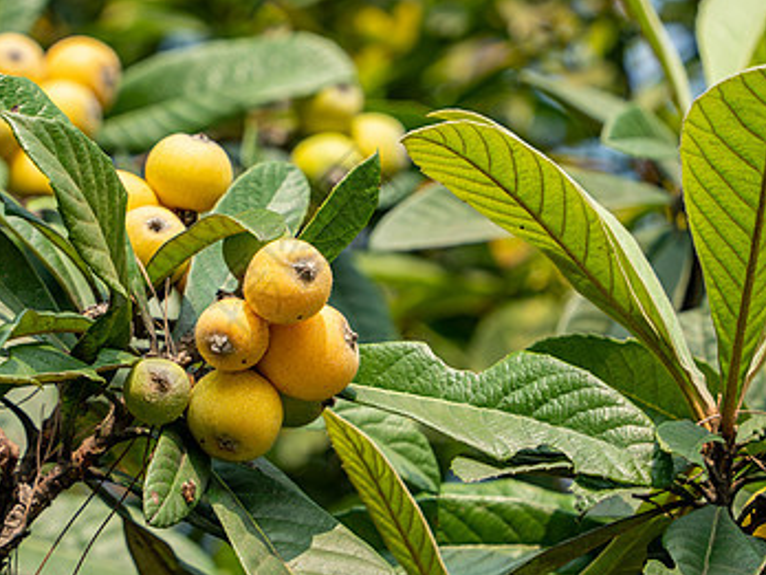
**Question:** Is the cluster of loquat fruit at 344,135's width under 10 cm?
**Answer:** yep

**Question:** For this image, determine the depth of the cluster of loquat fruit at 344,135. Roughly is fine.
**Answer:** around 98 cm

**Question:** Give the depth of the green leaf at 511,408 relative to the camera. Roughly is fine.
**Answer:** around 59 cm

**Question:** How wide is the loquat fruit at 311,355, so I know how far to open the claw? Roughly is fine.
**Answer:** around 3 cm

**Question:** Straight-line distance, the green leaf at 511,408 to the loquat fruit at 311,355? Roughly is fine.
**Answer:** around 8 cm

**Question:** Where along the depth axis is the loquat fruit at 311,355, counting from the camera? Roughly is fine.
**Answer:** around 56 cm

